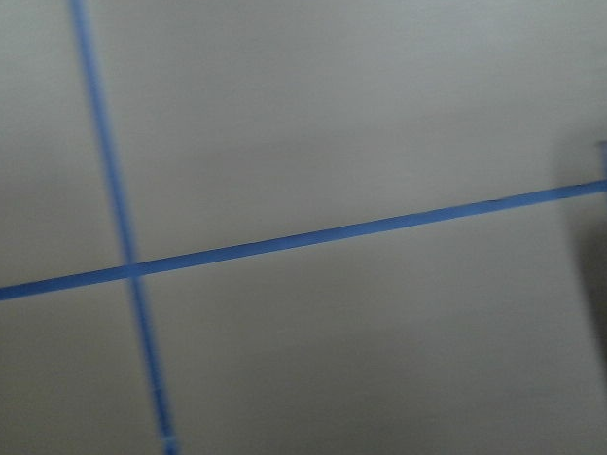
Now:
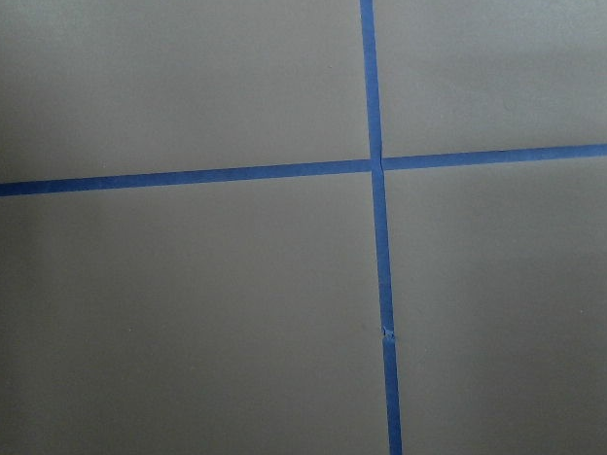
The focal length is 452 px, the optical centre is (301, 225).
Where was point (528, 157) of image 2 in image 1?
[286, 243]
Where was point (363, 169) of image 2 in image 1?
[121, 277]
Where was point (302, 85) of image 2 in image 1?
[47, 201]
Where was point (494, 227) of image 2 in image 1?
[261, 316]
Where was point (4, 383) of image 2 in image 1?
out of view
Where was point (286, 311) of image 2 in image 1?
[61, 431]
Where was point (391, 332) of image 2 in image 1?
[171, 436]
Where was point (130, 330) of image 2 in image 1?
out of view
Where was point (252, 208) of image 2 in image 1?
[12, 332]
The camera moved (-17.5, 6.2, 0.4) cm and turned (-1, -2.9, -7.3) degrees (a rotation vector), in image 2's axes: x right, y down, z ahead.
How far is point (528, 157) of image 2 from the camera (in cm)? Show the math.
Match in image 1: (286, 243)
Lens distortion: small
Corrected for the turn = (286, 243) rotated by (1, 2.9, 7.3) degrees = (307, 235)
Disparity in x = 307 - 528 = -221 px
Pixels from centre = 307 - 301 = 6 px
Depth = (focal length * move right - pixels from centre * move ahead) / disparity = (452 * (-17.5) - 6 * 0.4) / (-221) = (-7910 - 2.4) / (-221) = -7912.4 / (-221) = 35.8 cm
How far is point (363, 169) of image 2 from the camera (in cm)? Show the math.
Match in image 1: (121, 277)
Lens distortion: small
Corrected for the turn = (121, 277) rotated by (1, 2.9, 7.3) degrees = (143, 247)
Disparity in x = 143 - 363 = -220 px
Pixels from centre = 143 - 301 = -158 px
Depth = (focal length * move right - pixels from centre * move ahead) / disparity = (452 * (-17.5) - (-158) * 0.4) / (-220) = (-7910 - (-63.2)) / (-220) = -7846.8 / (-220) = 35.7 cm
